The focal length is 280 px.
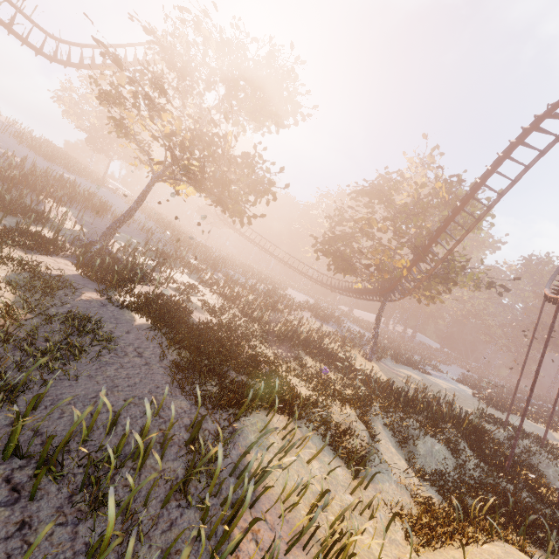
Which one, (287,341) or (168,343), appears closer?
(168,343)

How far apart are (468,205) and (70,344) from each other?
2889cm

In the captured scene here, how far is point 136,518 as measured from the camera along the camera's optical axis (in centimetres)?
419

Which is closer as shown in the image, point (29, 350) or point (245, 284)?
point (29, 350)

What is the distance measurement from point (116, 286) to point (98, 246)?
12.5ft

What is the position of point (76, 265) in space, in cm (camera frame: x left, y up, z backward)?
(930, 66, -1280)

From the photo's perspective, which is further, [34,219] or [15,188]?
[15,188]

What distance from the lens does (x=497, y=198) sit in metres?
17.3

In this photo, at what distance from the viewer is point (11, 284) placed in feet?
28.2

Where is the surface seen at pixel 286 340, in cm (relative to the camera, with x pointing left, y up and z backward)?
(-45, -418, -1925)

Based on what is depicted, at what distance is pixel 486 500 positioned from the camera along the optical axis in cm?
1190

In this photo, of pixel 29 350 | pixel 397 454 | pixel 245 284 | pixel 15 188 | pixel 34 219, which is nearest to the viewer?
pixel 29 350

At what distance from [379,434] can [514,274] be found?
85.1 m

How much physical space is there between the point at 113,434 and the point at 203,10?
1805 cm

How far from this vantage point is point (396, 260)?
23.7m

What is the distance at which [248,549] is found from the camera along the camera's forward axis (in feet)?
15.4

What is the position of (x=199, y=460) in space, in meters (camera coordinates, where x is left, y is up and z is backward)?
(1.67, -3.78, -5.84)

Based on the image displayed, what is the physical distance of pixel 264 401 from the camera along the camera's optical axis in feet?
29.4

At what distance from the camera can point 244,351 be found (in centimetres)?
1388

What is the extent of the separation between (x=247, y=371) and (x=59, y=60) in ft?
88.3

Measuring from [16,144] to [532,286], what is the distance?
344ft

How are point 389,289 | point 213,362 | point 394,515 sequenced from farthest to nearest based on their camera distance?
point 389,289 → point 213,362 → point 394,515

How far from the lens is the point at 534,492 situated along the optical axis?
13617 mm
